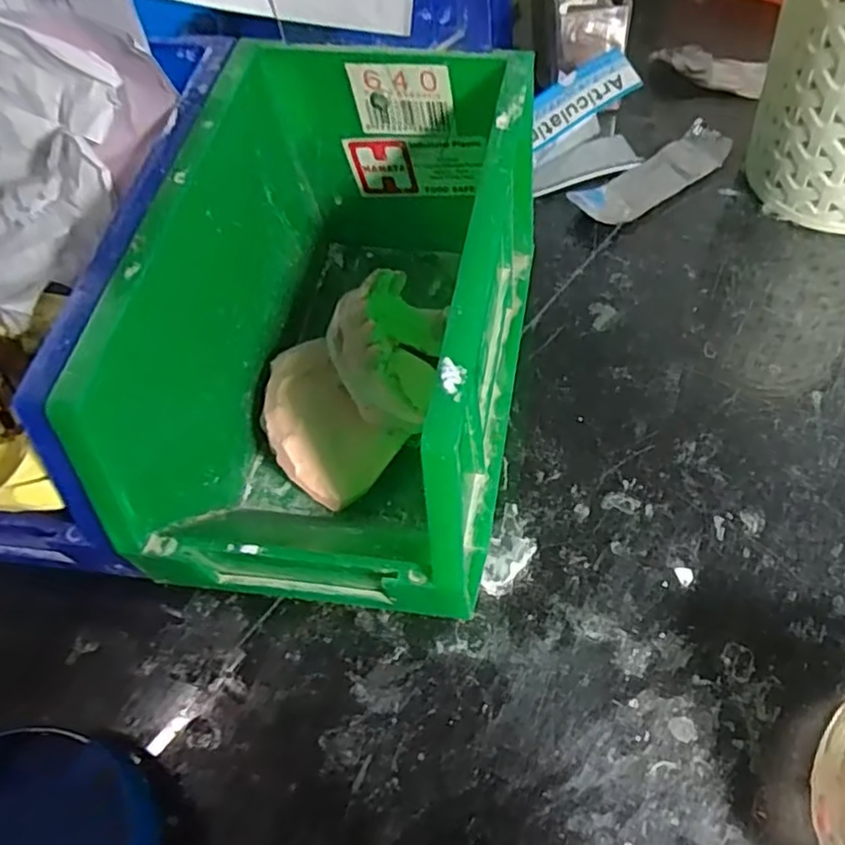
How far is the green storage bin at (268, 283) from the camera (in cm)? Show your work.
Edge pixels: (289, 47), (289, 599)
True span: about 18.6 cm
Apparent span = 599 - 47 = 552 px
Focal length: about 650 px
Depth = focal length * true span / apparent span = 650 * 18.6 / 552 = 21.9 cm
